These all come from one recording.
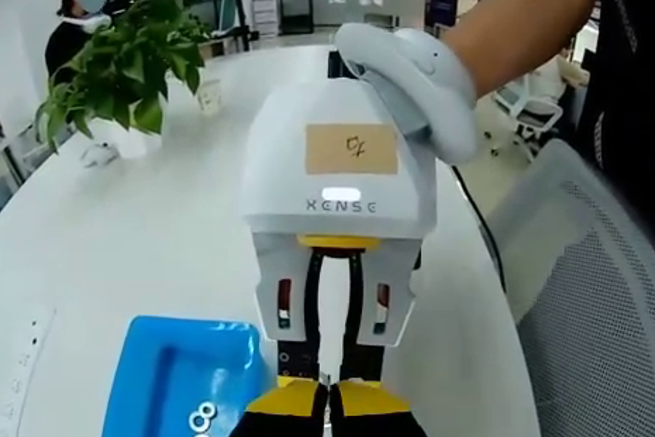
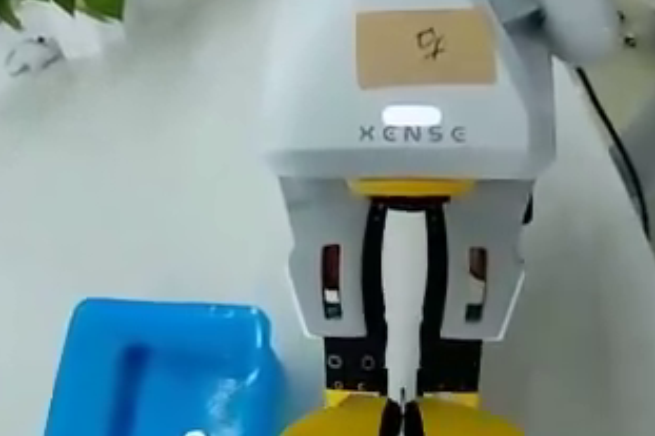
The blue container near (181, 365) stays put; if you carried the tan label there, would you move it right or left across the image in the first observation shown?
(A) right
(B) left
B

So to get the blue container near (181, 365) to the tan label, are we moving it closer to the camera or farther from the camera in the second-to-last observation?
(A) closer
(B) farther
A

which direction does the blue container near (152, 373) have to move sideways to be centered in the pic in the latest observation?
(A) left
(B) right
B

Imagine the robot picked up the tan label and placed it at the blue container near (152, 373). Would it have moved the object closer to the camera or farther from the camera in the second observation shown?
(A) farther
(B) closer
A

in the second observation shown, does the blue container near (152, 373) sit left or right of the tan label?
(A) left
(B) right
A

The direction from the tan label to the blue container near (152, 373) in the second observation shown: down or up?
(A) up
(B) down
B

